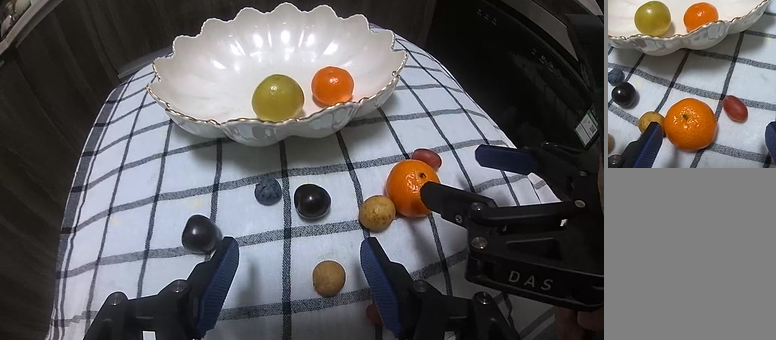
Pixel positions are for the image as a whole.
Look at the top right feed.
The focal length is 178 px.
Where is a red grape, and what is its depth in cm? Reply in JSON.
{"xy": [734, 108], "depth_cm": 16.3}
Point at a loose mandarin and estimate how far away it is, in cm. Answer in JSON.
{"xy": [691, 124], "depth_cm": 13.6}
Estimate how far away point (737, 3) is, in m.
0.26
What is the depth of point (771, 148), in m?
0.10
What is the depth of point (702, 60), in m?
0.21
